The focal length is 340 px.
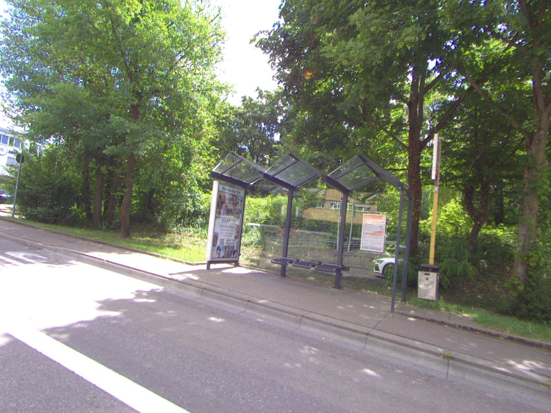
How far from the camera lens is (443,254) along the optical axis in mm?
10579

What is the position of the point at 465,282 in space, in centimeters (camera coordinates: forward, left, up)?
(1022, -560, -216)

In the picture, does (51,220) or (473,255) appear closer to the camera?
(473,255)

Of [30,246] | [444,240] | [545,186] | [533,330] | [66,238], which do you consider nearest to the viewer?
[533,330]

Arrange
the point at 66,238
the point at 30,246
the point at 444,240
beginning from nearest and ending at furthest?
the point at 30,246, the point at 66,238, the point at 444,240

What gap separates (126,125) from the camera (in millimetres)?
10627

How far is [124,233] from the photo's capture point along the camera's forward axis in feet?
45.1

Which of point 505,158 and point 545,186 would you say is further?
point 505,158

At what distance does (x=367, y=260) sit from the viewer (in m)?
11.1

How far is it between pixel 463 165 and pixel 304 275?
6203 millimetres

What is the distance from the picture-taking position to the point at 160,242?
1439 cm

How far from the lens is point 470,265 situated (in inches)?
361

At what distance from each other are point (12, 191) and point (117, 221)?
4.87 m

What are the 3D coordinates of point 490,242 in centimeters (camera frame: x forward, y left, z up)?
(1235, -761, -123)

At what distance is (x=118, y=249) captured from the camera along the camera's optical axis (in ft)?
33.2

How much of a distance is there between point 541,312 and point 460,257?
3133 millimetres

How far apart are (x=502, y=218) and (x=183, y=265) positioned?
17.1 metres

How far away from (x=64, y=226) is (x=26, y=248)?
23.6 ft

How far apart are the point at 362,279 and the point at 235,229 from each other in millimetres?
4230

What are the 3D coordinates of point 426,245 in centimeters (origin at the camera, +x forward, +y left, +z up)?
(1187, -518, -129)

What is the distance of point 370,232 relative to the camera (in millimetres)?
8119

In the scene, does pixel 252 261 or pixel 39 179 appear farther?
pixel 39 179

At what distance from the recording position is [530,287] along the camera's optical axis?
25.0 ft
